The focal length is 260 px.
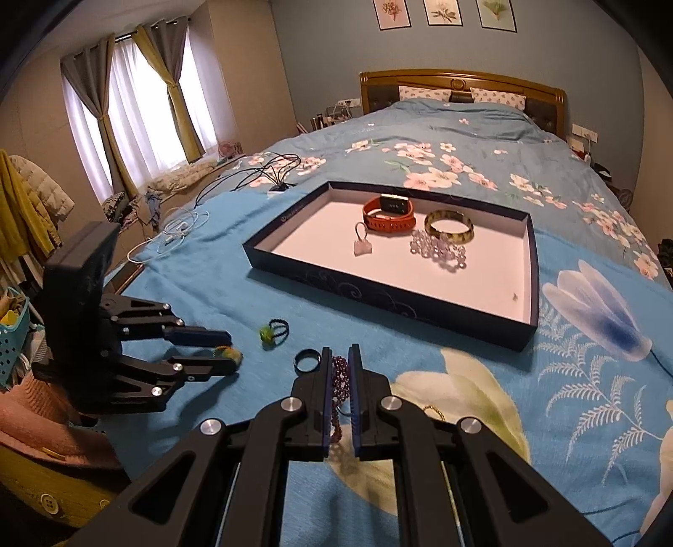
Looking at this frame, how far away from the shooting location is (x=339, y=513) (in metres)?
0.11

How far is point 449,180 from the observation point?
52.7cm

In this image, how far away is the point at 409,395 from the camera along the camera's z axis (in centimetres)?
16.1

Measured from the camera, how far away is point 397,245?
0.28 meters

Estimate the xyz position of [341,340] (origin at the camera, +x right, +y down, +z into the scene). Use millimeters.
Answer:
(3, 39, 204)

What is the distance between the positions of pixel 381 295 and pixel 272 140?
112.56 inches

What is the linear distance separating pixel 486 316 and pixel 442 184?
1.495 feet

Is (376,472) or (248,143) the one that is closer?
(376,472)

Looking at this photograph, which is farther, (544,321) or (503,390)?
(544,321)

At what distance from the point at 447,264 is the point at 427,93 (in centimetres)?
204.0

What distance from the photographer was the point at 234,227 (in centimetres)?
38.2

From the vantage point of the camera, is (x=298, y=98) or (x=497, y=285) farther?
(x=298, y=98)

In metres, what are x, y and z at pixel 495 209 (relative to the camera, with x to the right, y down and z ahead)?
(0.196, -0.102, 0.267)

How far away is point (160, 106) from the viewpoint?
151.9cm

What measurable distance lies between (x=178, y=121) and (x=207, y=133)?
417 mm

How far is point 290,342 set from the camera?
21.1 centimetres

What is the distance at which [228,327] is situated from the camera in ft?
0.77

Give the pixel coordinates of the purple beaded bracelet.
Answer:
[340, 379]
